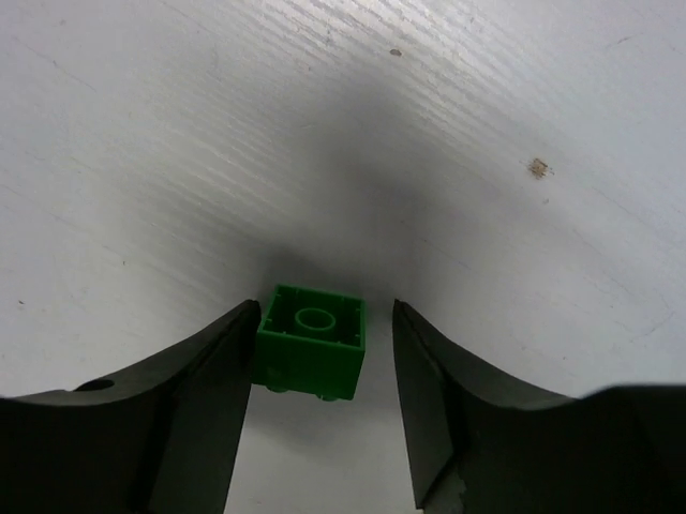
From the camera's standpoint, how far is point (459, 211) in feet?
0.442

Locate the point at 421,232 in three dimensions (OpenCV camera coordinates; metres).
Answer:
(0.026, -0.010, 0.138)

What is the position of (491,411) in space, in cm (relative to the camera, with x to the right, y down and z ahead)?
(2.0, 2.0, 5.5)

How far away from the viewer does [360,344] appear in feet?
0.406

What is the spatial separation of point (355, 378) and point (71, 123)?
0.117 meters

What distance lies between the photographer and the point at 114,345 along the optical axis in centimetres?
16.0

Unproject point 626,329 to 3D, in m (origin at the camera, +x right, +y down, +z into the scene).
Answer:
(0.102, 0.024, 0.149)

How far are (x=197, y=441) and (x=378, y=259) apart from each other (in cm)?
7.9

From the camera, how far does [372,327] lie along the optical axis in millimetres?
153

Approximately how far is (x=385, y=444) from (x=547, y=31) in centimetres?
15.7

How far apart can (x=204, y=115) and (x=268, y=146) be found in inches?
0.83

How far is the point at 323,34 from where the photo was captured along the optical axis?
0.382ft

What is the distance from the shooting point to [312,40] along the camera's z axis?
11.7cm

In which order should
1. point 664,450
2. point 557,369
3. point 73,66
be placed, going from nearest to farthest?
point 664,450 → point 73,66 → point 557,369

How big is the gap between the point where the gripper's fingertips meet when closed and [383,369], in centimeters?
3.4

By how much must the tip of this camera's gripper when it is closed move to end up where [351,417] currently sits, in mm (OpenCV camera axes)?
(9, 46, 20)

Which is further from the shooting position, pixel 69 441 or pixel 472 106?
pixel 472 106

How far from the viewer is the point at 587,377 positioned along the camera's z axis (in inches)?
6.22

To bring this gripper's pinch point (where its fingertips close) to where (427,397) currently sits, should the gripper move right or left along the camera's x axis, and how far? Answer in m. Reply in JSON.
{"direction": "right", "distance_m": 0.025}

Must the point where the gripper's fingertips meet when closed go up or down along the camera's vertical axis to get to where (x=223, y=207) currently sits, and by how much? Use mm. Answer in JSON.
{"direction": "up", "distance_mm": 35}

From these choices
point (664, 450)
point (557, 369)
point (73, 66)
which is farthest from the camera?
point (557, 369)

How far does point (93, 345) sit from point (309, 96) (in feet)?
0.407

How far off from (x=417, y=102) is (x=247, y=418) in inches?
5.36

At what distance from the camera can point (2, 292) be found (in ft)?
0.503

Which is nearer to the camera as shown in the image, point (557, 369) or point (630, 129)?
point (630, 129)

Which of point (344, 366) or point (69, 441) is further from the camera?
point (344, 366)

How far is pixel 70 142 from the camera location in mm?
131
